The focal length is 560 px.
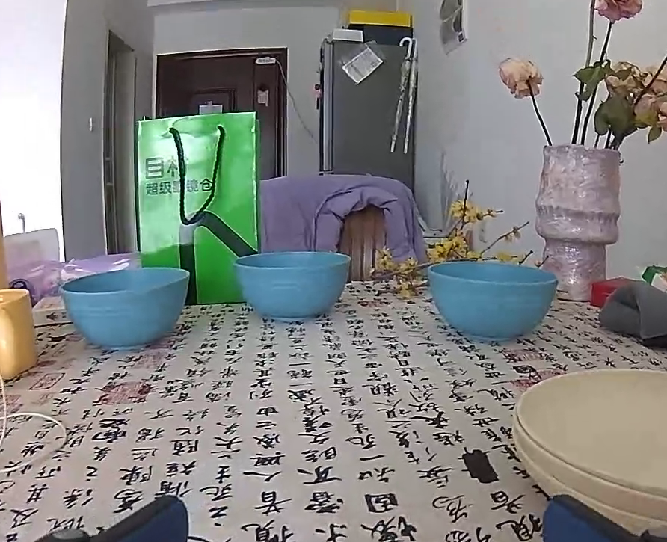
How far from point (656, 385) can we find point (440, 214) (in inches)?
98.87

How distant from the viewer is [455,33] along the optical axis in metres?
2.417

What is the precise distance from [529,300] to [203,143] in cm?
47.2

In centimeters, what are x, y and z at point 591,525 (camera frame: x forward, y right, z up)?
(10.0, 5.5, -5.2)

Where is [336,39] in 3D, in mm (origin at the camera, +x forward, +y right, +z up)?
(3163, 5, 1400)

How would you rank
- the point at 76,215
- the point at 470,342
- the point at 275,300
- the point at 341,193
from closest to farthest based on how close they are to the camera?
the point at 470,342, the point at 275,300, the point at 341,193, the point at 76,215

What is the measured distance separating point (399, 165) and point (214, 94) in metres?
2.304

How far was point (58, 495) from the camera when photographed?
28.0cm

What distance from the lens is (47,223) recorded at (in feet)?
8.830

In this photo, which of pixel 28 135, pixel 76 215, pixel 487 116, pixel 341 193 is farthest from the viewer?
pixel 76 215

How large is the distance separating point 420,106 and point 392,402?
9.762ft

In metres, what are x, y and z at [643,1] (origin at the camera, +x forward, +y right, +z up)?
(1.045, 0.690, 0.660)

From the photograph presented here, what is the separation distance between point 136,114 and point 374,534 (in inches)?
181.01

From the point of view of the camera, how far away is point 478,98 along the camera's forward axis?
2.207 metres

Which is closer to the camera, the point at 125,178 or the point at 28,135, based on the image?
the point at 28,135

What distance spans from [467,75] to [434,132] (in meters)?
0.584

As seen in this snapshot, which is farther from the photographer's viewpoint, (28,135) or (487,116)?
(28,135)

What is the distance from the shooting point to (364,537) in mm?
249

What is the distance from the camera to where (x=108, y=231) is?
3670 mm

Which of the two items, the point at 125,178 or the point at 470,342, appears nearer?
the point at 470,342

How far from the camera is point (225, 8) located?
4609 millimetres

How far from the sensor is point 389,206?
1410 mm

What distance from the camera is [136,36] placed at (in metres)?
4.065
